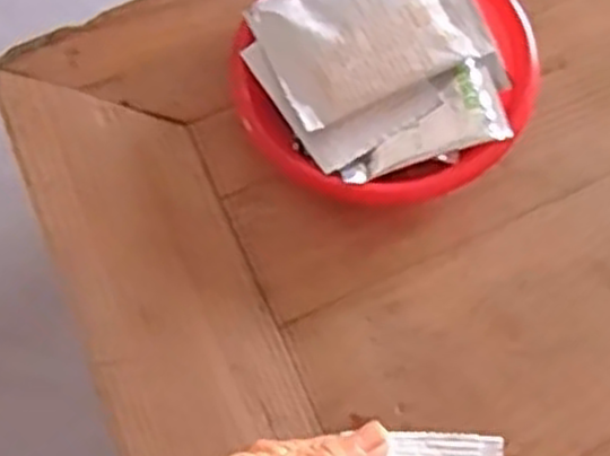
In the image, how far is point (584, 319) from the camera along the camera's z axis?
39.8cm

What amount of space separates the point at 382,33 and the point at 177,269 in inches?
5.72

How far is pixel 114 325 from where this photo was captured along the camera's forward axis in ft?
1.366

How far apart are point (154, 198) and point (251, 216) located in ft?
0.157

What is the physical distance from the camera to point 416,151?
1.356ft

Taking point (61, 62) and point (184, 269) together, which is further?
point (61, 62)

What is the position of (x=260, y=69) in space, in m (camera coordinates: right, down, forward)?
(-0.021, -0.076, 0.433)

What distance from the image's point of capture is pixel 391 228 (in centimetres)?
42.1

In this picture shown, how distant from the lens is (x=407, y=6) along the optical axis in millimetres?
425

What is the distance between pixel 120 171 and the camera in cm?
44.1

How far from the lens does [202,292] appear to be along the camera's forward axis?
418 millimetres

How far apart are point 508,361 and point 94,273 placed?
192 millimetres

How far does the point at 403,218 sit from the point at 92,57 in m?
0.183

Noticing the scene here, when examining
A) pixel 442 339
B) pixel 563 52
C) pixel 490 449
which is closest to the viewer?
pixel 490 449

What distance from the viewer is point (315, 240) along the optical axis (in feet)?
1.385

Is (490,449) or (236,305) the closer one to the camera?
(490,449)

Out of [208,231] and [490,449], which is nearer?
[490,449]

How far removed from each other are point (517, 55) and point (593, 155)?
0.060m

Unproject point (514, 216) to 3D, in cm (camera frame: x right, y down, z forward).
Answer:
(9.8, -0.6, 41.9)

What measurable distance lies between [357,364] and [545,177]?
125 mm

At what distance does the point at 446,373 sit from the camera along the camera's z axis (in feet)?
1.297

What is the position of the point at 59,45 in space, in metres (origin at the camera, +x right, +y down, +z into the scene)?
(-0.127, -0.095, 0.472)

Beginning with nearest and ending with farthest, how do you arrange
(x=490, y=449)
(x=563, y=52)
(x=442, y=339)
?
(x=490, y=449), (x=442, y=339), (x=563, y=52)
